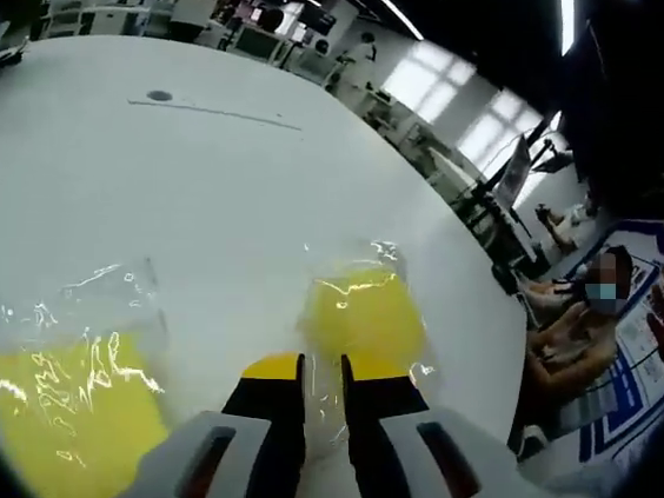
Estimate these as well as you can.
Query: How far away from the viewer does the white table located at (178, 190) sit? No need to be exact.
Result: 0.17 metres
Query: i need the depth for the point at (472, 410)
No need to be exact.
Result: 0.19 metres
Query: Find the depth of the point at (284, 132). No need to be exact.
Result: 0.35 metres
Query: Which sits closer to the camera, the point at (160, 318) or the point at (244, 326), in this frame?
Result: The point at (160, 318)
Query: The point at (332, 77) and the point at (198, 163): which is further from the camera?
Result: The point at (332, 77)
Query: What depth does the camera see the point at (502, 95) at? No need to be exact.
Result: 3.17 metres
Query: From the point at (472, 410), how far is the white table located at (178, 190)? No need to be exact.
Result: 0.35 metres
